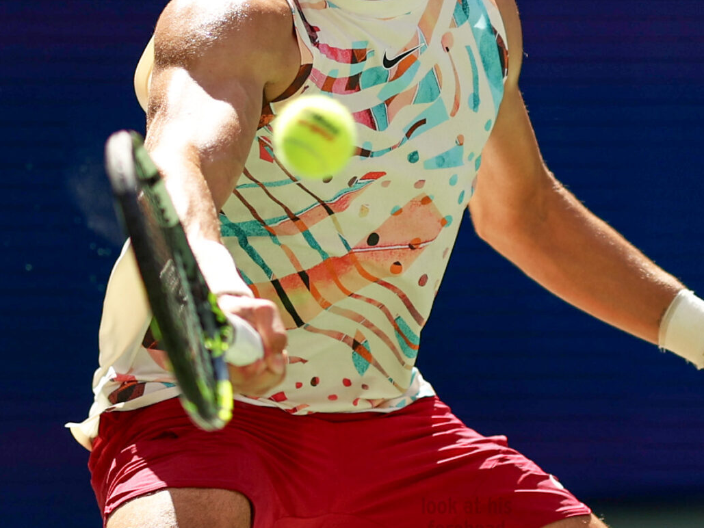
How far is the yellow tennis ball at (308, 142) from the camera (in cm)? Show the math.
Endpoints: (313, 94), (313, 179)
Real size ≈ 13.0 cm
Apparent size = 179 - 94 = 85 px
Focal length ≈ 3700 px
Depth = focal length × real size / apparent size = 3700 × 13.0 / 85 = 565.9 cm
